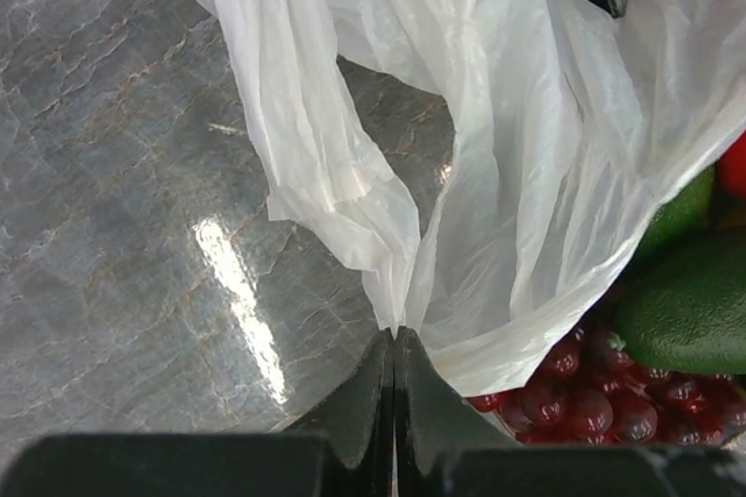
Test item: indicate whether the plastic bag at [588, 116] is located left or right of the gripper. For the plastic bag at [588, 116], it's right.
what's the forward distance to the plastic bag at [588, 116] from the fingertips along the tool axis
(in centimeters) About 7.0 cm.
